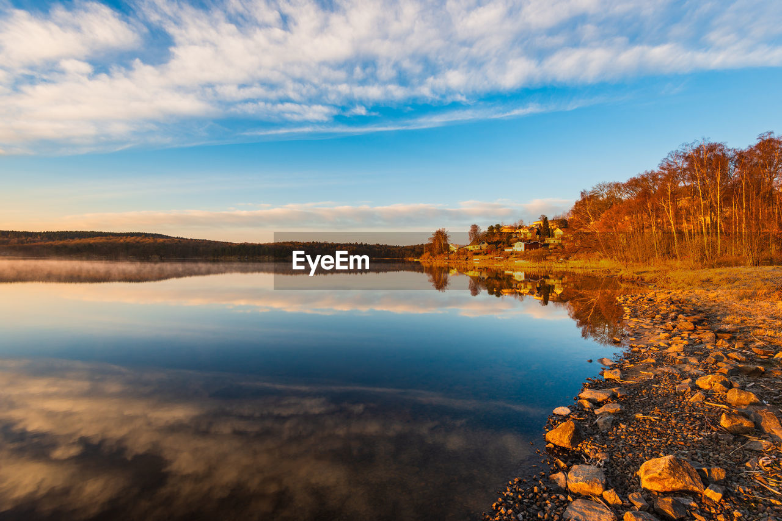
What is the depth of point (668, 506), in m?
3.963
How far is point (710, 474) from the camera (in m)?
4.430
